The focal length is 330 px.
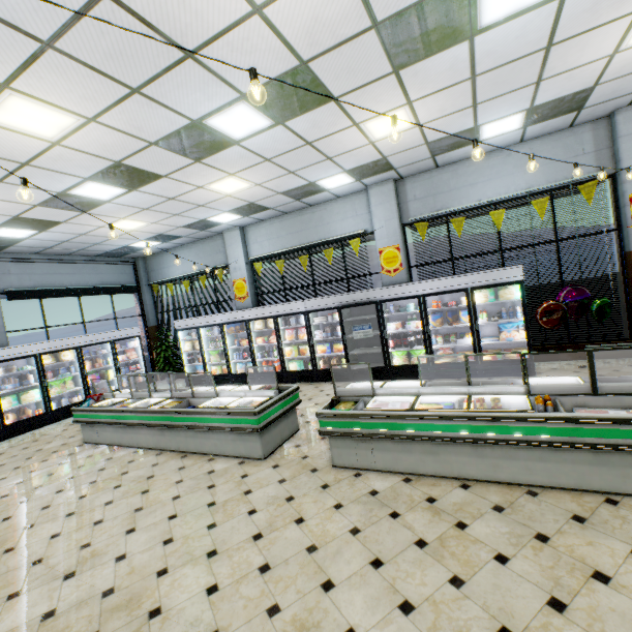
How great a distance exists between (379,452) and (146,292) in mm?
12138

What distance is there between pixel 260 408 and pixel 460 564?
10.2ft

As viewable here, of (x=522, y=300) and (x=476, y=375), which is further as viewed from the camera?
(x=476, y=375)

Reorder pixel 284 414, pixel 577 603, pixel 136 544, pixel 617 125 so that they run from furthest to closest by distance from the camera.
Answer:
pixel 617 125, pixel 284 414, pixel 136 544, pixel 577 603

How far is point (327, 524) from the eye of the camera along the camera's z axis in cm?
336

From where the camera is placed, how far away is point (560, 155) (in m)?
7.04

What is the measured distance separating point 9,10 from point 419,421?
5358 mm

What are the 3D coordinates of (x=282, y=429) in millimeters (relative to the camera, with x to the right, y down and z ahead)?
(-544, 1890, 5518)

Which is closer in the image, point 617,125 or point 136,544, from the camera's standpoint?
point 136,544

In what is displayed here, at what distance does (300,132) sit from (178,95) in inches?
78.4

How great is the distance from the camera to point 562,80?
16.5 feet

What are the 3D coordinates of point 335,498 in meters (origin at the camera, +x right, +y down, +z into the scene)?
(0.23, 2.07, 3.78)

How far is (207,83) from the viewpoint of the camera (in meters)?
3.94

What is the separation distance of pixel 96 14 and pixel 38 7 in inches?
16.3

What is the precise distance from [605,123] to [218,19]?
7782 millimetres

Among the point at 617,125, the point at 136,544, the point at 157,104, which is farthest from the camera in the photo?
the point at 617,125

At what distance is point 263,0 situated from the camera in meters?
2.98

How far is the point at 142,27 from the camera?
10.1 feet

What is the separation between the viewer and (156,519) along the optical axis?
3.94 metres

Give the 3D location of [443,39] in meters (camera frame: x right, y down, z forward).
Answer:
(1.48, -3.20, 3.80)

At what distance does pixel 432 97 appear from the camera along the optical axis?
16.3 ft

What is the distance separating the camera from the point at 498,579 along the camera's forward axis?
2452 mm

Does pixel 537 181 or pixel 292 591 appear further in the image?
pixel 537 181
